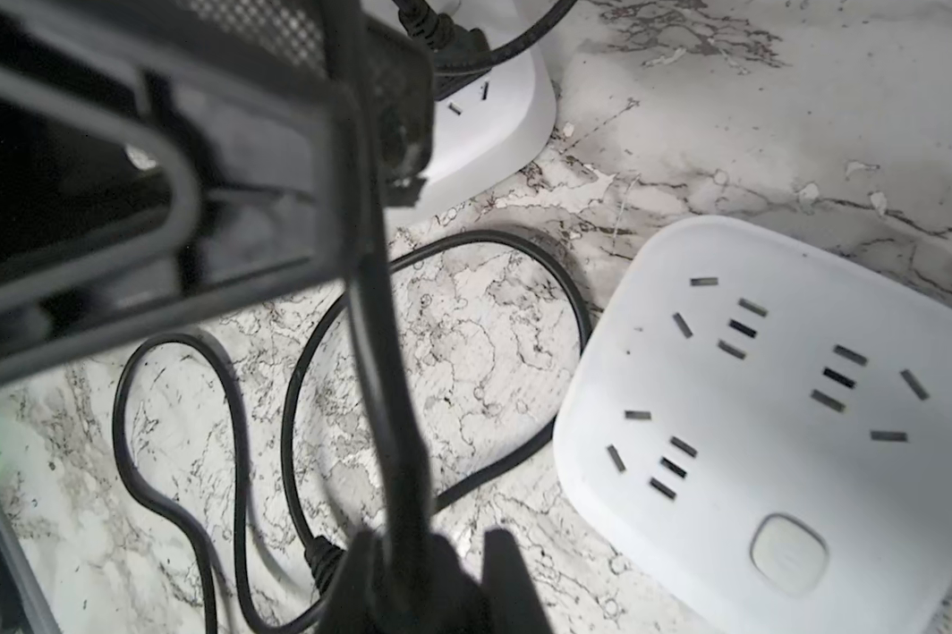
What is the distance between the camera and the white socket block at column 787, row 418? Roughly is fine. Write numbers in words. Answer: Six inches
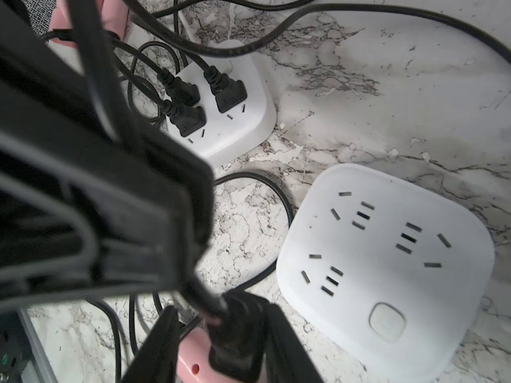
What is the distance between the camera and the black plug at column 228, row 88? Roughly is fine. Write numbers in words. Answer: Nine inches
